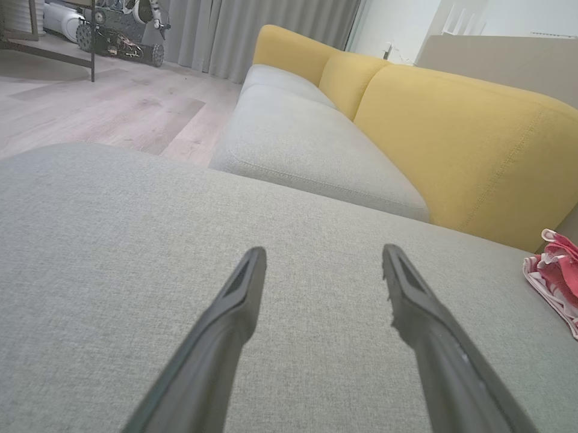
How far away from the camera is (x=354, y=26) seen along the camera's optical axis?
10.483ft

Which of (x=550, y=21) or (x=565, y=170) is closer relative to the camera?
(x=565, y=170)

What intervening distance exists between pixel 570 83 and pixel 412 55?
1.168 meters

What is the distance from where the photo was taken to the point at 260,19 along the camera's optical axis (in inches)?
128.51

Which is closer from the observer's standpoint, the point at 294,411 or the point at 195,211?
the point at 294,411

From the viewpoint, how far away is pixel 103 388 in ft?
0.569

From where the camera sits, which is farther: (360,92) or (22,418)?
(360,92)

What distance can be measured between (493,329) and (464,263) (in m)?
0.128

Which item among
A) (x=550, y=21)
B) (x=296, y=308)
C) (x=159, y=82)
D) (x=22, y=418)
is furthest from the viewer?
(x=159, y=82)

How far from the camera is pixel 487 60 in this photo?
115.2 cm

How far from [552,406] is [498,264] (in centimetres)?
25.3

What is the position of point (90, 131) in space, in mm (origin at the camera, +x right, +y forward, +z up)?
(-835, 1331, 359)

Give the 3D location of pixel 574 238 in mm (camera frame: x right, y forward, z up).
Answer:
(751, 675, -56)

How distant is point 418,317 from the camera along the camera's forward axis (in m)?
0.073

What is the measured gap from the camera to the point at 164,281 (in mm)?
246

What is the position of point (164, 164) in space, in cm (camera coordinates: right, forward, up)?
(-17.8, 44.7, 7.4)

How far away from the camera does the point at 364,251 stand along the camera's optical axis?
35.7 cm

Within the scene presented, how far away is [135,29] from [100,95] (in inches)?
58.73

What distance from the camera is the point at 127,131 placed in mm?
1443

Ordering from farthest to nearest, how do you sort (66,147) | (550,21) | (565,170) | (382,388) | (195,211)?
(550,21), (565,170), (66,147), (195,211), (382,388)

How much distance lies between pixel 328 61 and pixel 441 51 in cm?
129.2

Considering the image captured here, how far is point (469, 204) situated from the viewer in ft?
2.261

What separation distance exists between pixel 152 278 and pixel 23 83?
1969 millimetres
